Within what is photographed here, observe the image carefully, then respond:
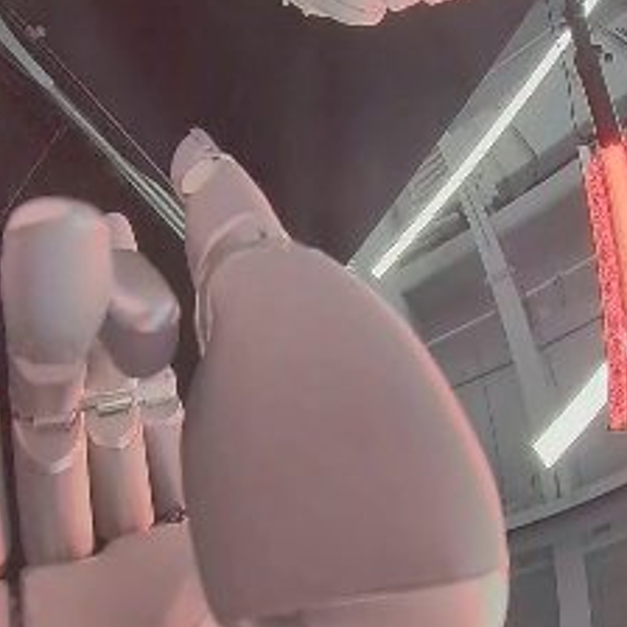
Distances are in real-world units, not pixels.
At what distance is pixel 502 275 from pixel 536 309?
0.502 meters

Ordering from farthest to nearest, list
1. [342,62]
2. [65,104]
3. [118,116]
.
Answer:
1. [342,62]
2. [118,116]
3. [65,104]

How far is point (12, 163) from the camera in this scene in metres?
0.578

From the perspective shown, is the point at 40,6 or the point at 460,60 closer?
the point at 40,6

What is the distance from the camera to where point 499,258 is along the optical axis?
2557 mm

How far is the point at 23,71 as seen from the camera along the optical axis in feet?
1.938

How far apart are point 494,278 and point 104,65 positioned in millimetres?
2488

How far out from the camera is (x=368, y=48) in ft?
3.962

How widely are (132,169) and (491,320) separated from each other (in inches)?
104.54

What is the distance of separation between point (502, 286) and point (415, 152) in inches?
54.22

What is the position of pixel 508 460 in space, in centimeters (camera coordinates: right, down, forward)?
(132.0, 76.6, 234.7)

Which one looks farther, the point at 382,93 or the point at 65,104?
the point at 382,93

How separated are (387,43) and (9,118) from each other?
1.196m

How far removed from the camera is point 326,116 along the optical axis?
128.8 cm

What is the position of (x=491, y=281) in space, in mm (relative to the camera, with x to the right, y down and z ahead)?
(1235, -165, 2521)

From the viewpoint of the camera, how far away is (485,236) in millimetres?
2684

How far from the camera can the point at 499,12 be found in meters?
1.281

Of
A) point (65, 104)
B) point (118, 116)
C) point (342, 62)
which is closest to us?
point (65, 104)

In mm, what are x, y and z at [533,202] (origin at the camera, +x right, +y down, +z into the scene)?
(1909, -714, 2981)

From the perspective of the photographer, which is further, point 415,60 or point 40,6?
point 415,60

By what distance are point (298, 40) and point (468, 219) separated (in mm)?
2105

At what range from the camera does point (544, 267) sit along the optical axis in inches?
104.99

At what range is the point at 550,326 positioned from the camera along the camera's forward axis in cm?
276.5
